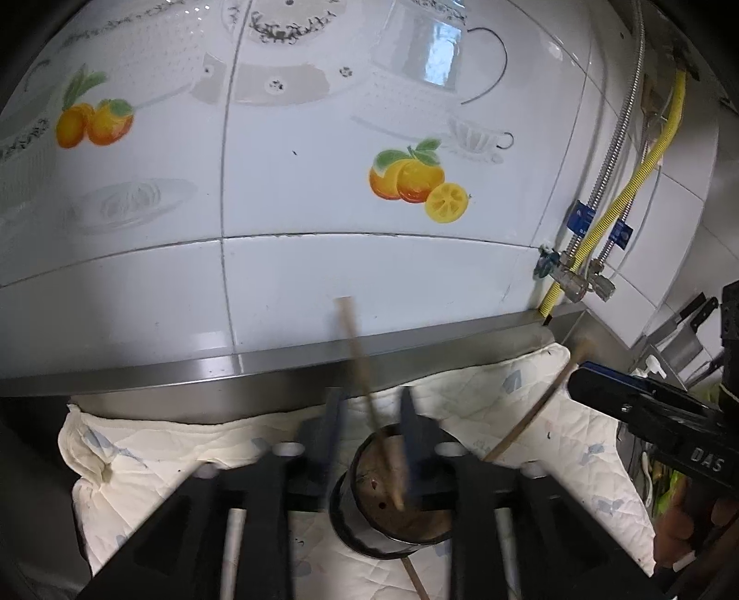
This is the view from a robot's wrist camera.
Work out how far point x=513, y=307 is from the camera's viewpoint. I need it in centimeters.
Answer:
Along the camera's viewing axis, point x=513, y=307 is 38.2 cm out.
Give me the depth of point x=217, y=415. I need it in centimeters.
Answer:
Point x=217, y=415 has a depth from the camera of 23.3 cm.
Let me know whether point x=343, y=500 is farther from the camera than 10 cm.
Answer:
Yes.
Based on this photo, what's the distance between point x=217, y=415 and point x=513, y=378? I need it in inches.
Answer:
Point x=217, y=415 and point x=513, y=378 sit about 15.7 in from each other.
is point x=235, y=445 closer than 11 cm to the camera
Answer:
No.
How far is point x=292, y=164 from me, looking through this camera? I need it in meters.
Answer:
The estimated depth of point x=292, y=164 from the camera is 0.154 m.
